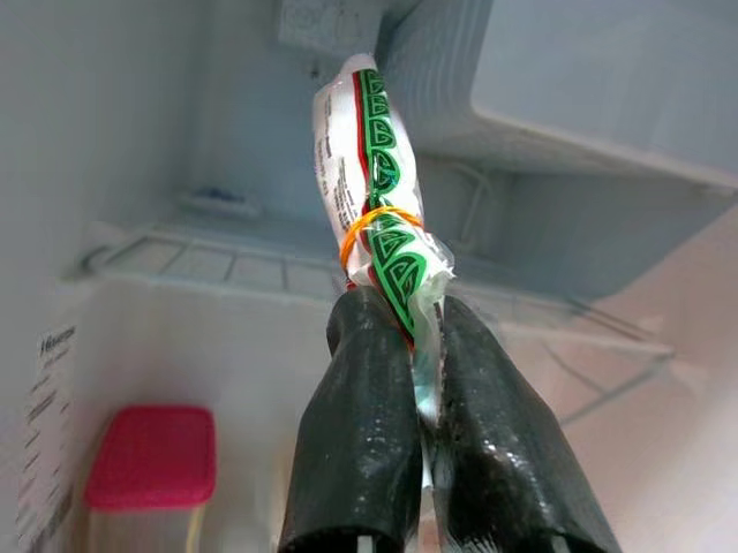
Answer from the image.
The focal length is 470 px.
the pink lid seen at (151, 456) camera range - 25.7 centimeters
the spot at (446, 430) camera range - 6.4 centimeters
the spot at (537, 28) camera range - 21.4 centimeters
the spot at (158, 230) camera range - 30.4 centimeters
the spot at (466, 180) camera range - 46.5 centimeters
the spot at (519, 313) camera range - 33.5 centimeters
